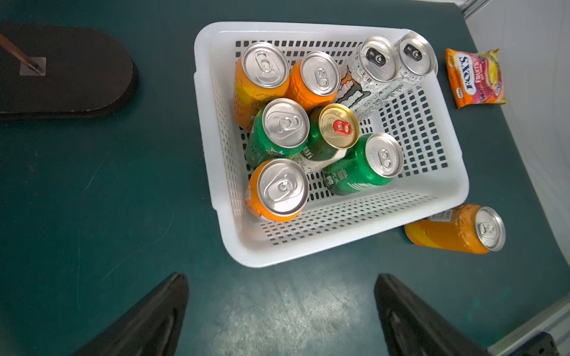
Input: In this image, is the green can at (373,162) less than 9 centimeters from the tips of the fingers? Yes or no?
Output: No.
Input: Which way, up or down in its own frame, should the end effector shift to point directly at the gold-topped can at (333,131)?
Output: up
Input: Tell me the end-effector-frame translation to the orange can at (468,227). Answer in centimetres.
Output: 25.0 right, 9.5 down, 14.4 forward
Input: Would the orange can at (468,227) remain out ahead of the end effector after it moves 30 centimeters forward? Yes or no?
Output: No.
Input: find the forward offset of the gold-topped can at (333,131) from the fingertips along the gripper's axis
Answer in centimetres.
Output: 16.4
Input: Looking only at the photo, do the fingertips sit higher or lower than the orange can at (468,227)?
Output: Lower.
